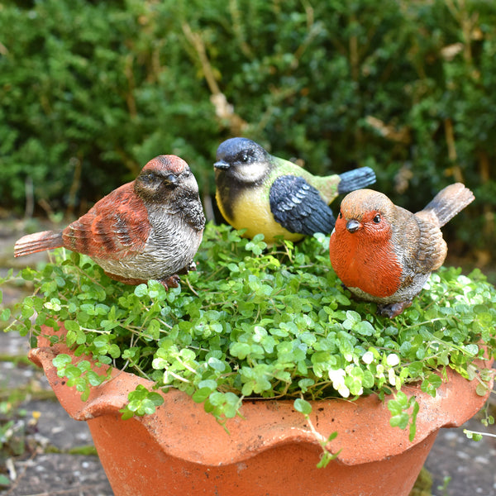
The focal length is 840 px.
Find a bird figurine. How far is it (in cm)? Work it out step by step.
Position in the image: (136, 227)
Endpoints: (14, 255), (201, 206)
Size in the image = sqrt((201 - 14)^2 + (255 - 206)^2) = 193 px
True size ≈ 12.3 cm
Depth = focal length * true size / size in the image = 840 * 12.3 / 193 = 53.5 cm
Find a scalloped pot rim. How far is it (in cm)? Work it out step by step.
Position in the image: (267, 416)
Endpoints: (59, 399), (472, 416)
Size in the image = sqrt((472 - 59)^2 + (416 - 399)^2) = 413 px
True size ≈ 23.6 cm
Depth = focal length * true size / size in the image = 840 * 23.6 / 413 = 48.0 cm
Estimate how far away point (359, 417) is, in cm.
48.2
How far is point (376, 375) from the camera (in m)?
0.478
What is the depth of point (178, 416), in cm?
47.7
